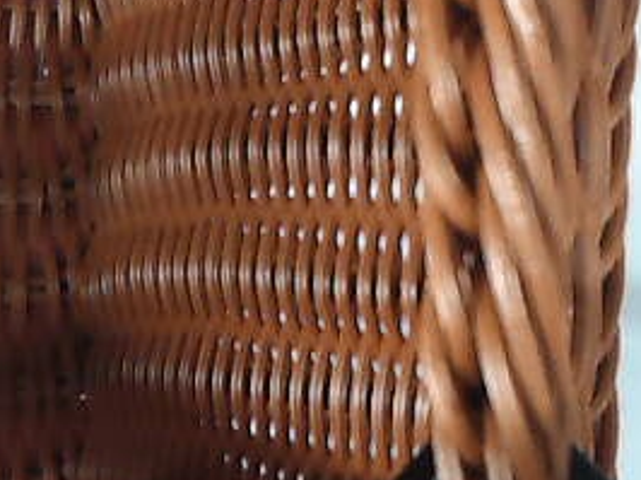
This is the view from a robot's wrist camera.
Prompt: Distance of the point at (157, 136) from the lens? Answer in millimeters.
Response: 235 mm.

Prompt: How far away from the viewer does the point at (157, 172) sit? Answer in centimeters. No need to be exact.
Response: Close to 23 cm.

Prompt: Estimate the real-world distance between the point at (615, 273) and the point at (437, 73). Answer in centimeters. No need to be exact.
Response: 4 cm or so.

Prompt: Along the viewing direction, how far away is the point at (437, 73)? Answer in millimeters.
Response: Estimated at 104 mm.

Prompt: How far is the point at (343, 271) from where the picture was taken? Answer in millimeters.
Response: Close to 194 mm.

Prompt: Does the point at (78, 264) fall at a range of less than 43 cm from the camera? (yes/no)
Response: yes

